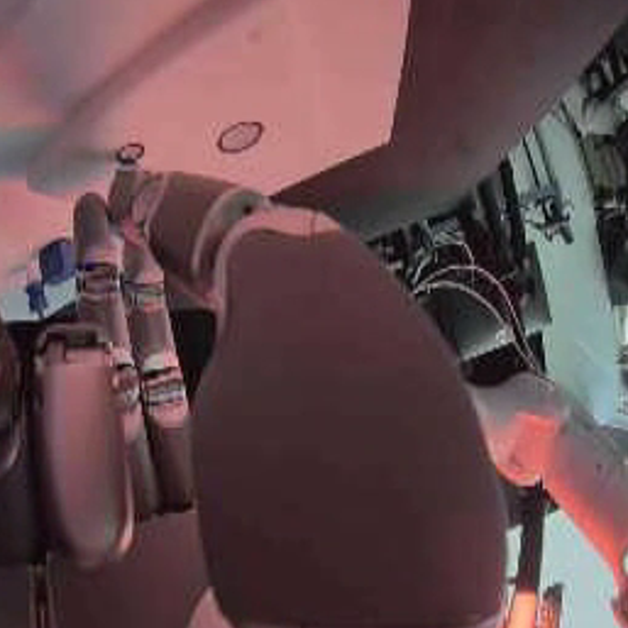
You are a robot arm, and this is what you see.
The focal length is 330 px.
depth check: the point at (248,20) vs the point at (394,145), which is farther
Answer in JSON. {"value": "point at (394,145)"}
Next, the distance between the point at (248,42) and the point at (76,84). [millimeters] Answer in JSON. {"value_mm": 57}
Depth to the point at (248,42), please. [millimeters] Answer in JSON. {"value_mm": 94}
